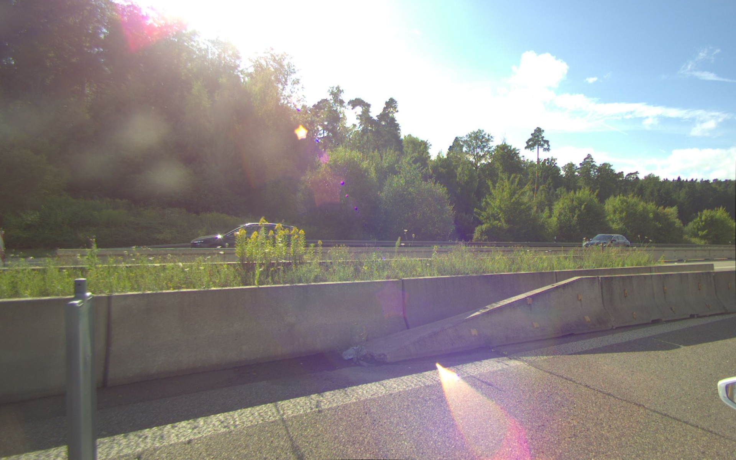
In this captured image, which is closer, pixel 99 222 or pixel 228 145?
pixel 99 222

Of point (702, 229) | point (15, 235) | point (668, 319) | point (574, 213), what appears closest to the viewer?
point (668, 319)

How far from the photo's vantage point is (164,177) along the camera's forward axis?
102ft

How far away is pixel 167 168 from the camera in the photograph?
35649mm

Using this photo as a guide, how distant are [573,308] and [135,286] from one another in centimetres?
622

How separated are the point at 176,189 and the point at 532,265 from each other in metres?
32.4

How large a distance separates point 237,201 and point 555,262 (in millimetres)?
35080

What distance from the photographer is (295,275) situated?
5.16 m

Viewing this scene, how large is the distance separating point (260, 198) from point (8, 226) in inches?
977

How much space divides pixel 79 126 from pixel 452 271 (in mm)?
43877

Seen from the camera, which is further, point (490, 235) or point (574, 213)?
point (574, 213)

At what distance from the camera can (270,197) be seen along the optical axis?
3915cm

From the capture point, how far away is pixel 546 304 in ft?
19.3

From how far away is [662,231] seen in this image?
53413 millimetres

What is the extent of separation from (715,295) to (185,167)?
36.3 metres

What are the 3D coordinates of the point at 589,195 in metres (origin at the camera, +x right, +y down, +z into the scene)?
(26.45, -4.30, 45.66)

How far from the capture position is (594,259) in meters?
8.58

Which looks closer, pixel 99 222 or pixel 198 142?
pixel 99 222

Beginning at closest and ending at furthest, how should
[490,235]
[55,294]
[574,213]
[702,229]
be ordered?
[55,294]
[490,235]
[574,213]
[702,229]

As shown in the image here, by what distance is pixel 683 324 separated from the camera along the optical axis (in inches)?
255

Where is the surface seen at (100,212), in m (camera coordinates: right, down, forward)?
(-16.33, -1.19, 22.79)

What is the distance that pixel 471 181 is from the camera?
217ft

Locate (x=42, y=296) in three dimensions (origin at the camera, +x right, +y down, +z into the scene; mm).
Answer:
(-3036, 567, 3493)
